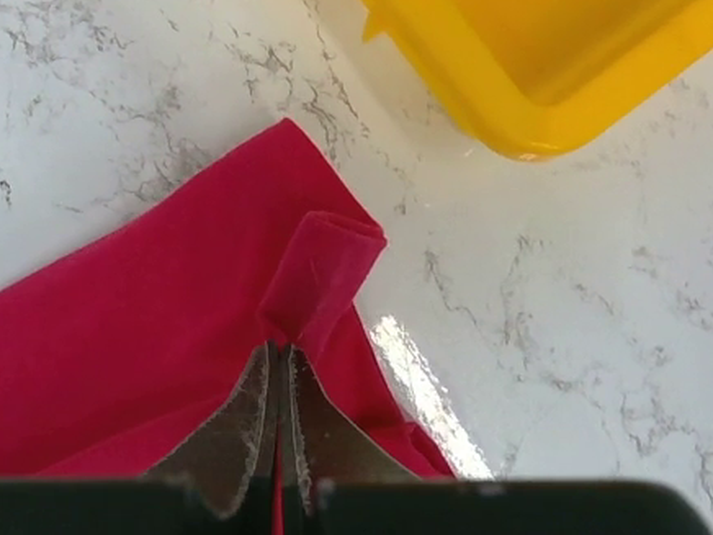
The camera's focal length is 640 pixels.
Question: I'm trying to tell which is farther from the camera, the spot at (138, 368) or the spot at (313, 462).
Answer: the spot at (138, 368)

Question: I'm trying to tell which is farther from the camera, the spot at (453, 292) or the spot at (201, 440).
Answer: the spot at (453, 292)

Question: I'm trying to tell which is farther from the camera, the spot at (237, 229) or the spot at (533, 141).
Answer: the spot at (237, 229)

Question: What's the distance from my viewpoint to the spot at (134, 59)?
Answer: 209 mm

